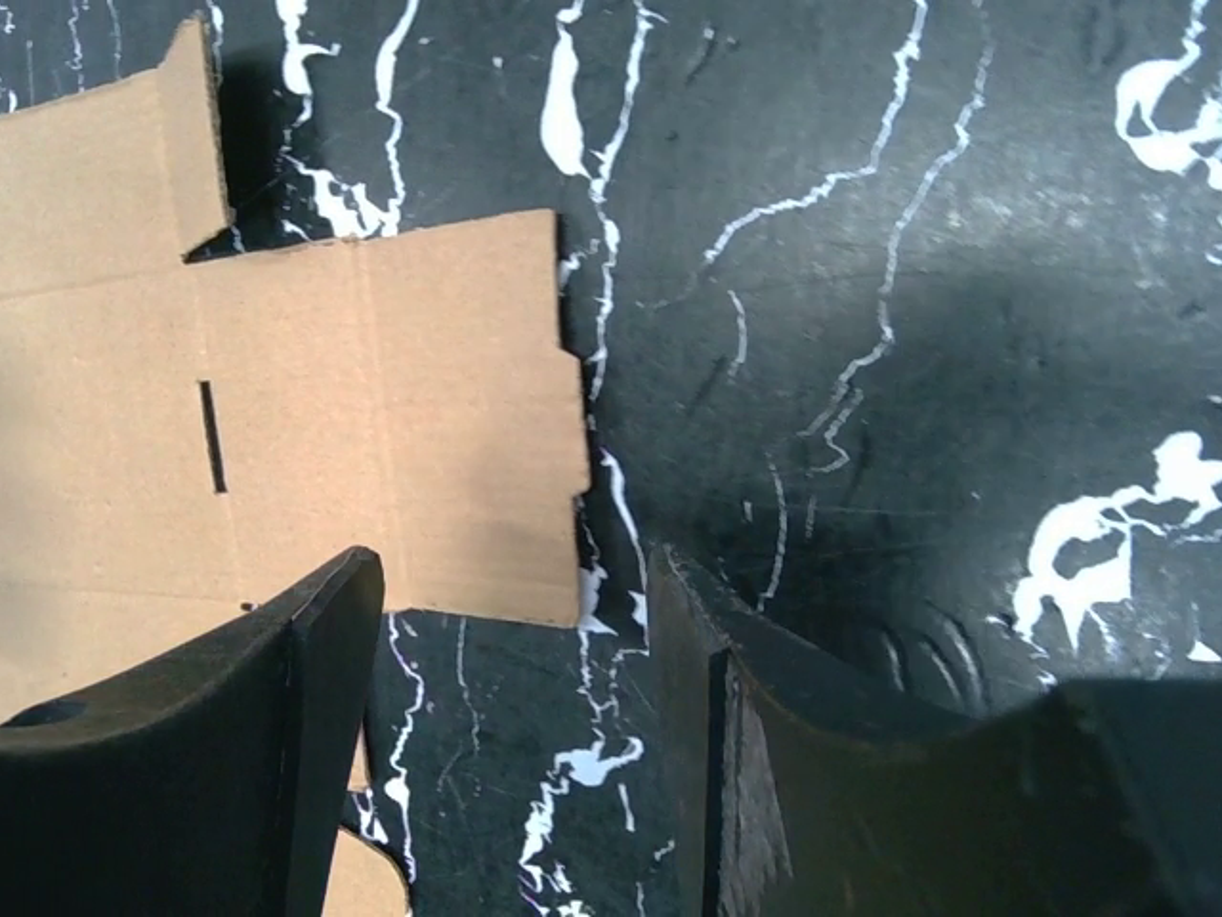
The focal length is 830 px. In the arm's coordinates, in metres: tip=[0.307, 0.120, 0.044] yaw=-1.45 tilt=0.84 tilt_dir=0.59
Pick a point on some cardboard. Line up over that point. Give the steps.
Cardboard: at (113, 425)
Where the gripper would land: (580, 529)
Gap right in the picture ~ -0.144 m
Gap up in the picture ~ 0.017 m
Picture right, in the arm's axes = (cos(yaw), sin(yaw)) = (cos(-1.45), sin(-1.45)) = (0.121, -0.993)
Picture up, in the arm's axes = (-sin(yaw), cos(yaw)) = (0.993, 0.121)
Move = gap right * picture right + gap up * picture up = -0.144 * (0.121, -0.993) + 0.017 * (0.993, 0.121) = (-0.001, 0.145) m
Goal = tip + move = (0.307, 0.120) + (-0.001, 0.145) = (0.306, 0.265) m
Distance to move = sqrt((-0.001)**2 + 0.145**2) = 0.145 m
Already lined up (within 0.02 m)? 0.145 >= 0.02, so no
